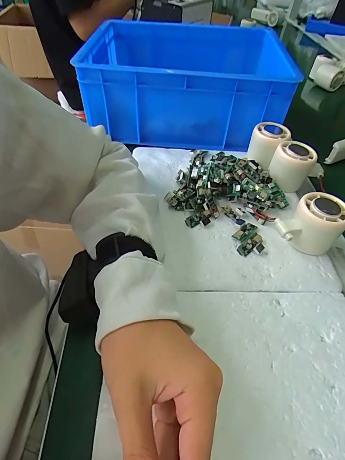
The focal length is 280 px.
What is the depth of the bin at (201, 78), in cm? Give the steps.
Edges: (72, 64), (303, 76)
True size ≈ 42.9 cm
Size in pixels = √((303 − 72)² + (76 − 64)²) = 231 px
Depth = focal length × true size ÷ size in pixels = 280 × 42.9 ÷ 231 = 52.0 cm
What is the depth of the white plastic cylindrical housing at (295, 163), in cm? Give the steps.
Edges: (308, 145), (280, 188)
True size ≈ 7.5 cm
Size in pixels = √((308 − 280)² + (188 − 145)²) = 51 px
Depth = focal length × true size ÷ size in pixels = 280 × 7.5 ÷ 51 = 41.2 cm
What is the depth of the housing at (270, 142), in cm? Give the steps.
Edges: (279, 123), (250, 159)
True size ≈ 7.3 cm
Size in pixels = √((279 − 250)² + (159 − 123)²) = 46 px
Depth = focal length × true size ÷ size in pixels = 280 × 7.3 ÷ 46 = 44.4 cm
